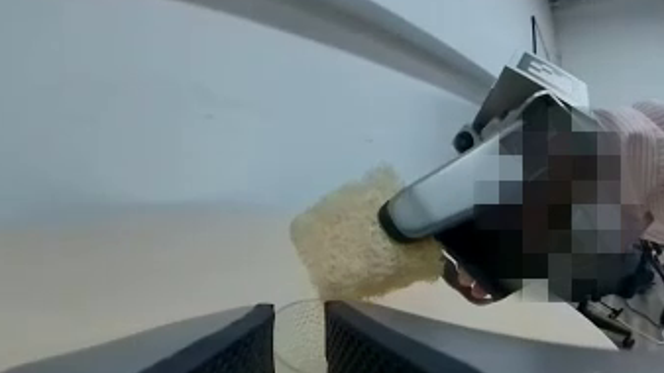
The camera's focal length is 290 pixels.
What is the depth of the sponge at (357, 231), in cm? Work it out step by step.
Actual size ≈ 5.6 cm
Edge pixels: (335, 190), (390, 290)
Apparent size = √((390 - 335)² + (290 - 190)²) = 114 px
Depth = focal length · actual size / apparent size = 290 · 5.6 / 114 = 14.2 cm
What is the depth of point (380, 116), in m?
1.130
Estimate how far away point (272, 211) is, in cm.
76.7
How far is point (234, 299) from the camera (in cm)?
33.2
